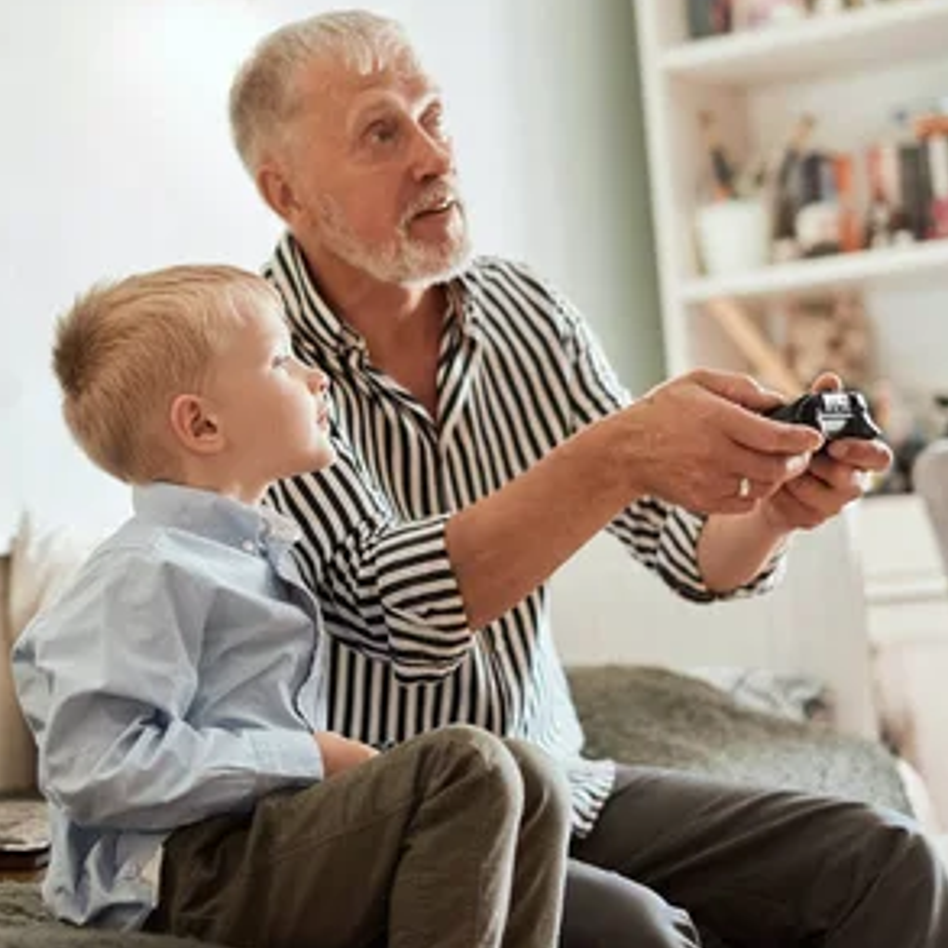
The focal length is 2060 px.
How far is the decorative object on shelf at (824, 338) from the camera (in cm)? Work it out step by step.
Edge pixels: (852, 289), (852, 386)
Real size ≈ 18.2 cm
Size in the image = 386 − 289 = 97 px
Distance from the camera = focal length × real size ÷ size in the image = 2060 × 18.2 ÷ 97 = 386.5 cm
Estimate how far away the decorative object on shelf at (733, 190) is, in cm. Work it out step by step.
Edge pixels: (711, 111), (711, 275)
Real size ≈ 30.7 cm
Size in the image = 275 − 111 = 164 px
Distance from the camera = focal length × real size ÷ size in the image = 2060 × 30.7 ÷ 164 = 385.6 cm
